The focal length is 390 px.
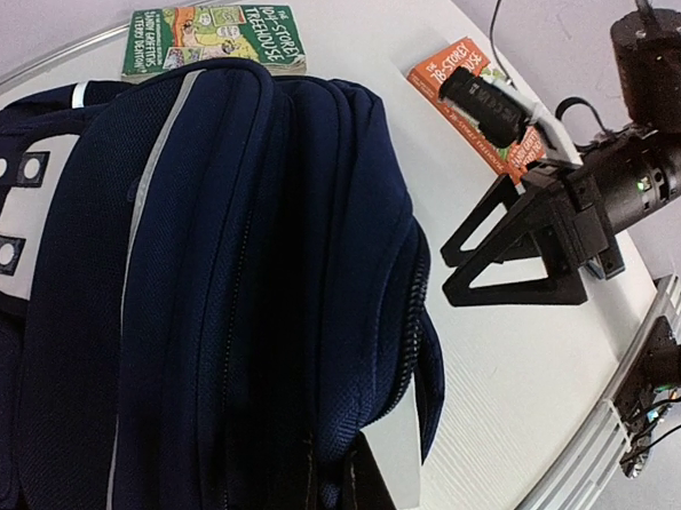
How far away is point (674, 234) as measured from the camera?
47.8cm

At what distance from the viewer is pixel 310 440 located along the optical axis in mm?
80

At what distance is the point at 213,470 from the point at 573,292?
19.1 centimetres

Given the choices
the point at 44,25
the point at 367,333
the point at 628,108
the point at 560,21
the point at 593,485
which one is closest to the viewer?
the point at 367,333

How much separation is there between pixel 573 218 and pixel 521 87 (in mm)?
481

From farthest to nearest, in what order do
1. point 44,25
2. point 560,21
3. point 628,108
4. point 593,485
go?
point 560,21 > point 593,485 > point 44,25 > point 628,108

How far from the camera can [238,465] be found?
0.299 feet

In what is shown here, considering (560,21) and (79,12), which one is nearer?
(79,12)

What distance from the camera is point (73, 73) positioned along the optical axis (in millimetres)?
341

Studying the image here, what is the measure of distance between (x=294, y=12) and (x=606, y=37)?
1.519 ft

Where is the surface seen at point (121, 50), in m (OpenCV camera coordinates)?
(-0.257, -0.240, 0.366)

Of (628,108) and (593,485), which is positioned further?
(593,485)

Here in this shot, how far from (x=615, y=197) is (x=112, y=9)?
0.55 meters

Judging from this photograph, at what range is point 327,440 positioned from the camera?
78 millimetres

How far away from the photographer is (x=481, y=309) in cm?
39.5

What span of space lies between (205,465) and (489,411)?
35.1 centimetres

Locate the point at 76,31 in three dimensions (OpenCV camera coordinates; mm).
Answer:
(-328, -276, 350)

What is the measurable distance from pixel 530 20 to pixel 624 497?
2.434 ft

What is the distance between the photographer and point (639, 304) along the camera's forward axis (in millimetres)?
486

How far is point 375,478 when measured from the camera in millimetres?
70

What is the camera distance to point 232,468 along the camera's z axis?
9.0 centimetres

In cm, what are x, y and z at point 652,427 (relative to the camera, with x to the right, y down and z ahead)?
(44.9, 25.0, 39.8)
